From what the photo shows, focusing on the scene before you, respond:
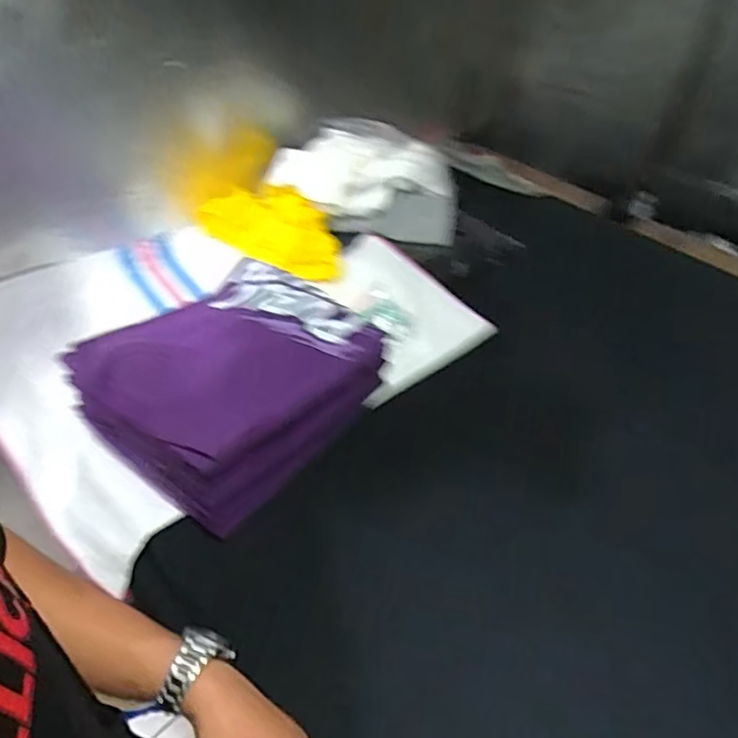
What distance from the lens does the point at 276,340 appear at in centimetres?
73.7

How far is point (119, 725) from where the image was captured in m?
0.538

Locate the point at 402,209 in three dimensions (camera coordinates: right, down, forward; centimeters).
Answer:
(5.9, -28.2, 100.7)

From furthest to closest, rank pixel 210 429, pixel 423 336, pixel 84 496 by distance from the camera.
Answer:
pixel 423 336 → pixel 84 496 → pixel 210 429

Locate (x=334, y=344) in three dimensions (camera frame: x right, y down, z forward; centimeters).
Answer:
(-4.6, -3.3, 75.6)

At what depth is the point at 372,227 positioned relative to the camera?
1.005m

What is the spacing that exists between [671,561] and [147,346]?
3.309 ft

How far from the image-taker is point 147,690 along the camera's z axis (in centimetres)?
42.3

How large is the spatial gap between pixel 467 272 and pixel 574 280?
18.0cm

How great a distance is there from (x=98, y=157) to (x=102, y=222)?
10.2 centimetres

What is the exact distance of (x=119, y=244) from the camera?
37.91 inches

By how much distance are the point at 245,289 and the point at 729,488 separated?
907mm

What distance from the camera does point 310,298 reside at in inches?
30.64

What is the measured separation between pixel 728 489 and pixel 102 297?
1.145 metres

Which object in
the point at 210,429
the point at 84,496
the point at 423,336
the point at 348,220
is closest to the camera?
the point at 210,429

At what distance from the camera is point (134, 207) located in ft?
3.096

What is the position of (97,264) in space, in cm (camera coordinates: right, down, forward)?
(-45.4, -17.5, 95.2)

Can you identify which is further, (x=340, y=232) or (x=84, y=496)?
(x=340, y=232)

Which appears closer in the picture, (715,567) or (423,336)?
(423,336)

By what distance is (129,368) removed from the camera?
68.4 centimetres

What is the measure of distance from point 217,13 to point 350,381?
1.766 ft

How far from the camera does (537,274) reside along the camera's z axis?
0.991m

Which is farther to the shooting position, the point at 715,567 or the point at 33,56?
the point at 715,567
